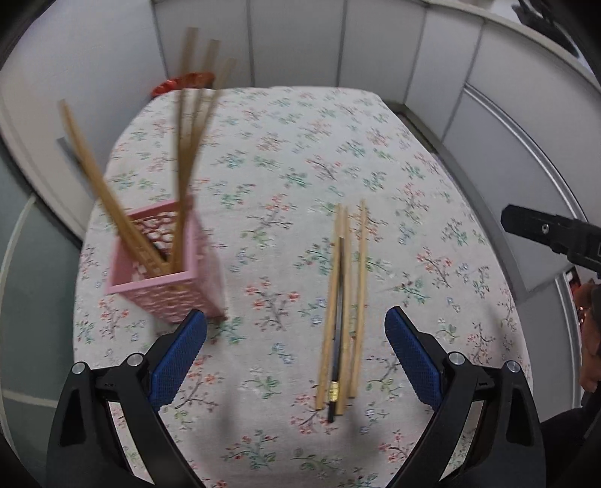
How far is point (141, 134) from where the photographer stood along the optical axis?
1.173ft

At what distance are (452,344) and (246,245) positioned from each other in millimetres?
261

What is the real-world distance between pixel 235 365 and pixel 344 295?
128mm

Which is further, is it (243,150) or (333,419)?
(243,150)

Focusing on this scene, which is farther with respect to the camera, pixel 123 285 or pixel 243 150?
pixel 243 150

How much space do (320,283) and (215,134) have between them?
0.33m

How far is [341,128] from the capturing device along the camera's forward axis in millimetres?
390

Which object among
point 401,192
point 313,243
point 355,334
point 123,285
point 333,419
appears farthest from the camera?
point 401,192

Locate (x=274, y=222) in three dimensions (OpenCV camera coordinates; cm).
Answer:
(-2.6, -3.2, 27.9)

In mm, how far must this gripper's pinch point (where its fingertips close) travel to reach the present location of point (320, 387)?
107

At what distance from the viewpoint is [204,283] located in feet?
0.55

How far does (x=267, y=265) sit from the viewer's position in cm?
24.9

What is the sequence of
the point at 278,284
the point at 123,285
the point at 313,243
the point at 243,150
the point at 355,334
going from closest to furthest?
1. the point at 123,285
2. the point at 355,334
3. the point at 278,284
4. the point at 313,243
5. the point at 243,150

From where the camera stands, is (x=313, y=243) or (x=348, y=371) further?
(x=313, y=243)

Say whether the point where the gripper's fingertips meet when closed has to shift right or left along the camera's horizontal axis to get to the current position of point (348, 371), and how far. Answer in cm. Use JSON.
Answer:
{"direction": "right", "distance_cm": 4.9}

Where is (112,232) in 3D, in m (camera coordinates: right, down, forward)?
(-0.272, -0.023, 0.264)

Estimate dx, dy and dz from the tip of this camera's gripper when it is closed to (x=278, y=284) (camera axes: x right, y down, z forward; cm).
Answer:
(-1.9, 0.3, 10.6)

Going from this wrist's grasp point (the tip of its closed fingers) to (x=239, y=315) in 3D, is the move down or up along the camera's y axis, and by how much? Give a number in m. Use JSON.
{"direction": "down", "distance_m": 0.032}

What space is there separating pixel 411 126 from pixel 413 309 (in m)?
1.18

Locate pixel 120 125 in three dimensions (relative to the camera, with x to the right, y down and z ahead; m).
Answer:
(-0.538, -0.375, 0.478)

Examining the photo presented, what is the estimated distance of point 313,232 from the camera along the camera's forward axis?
271mm

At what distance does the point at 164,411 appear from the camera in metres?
0.16

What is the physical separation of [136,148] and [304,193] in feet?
1.14

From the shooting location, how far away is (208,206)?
0.950ft

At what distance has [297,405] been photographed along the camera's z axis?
0.17 meters

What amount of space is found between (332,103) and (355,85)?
0.70 metres

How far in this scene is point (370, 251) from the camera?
0.26 m
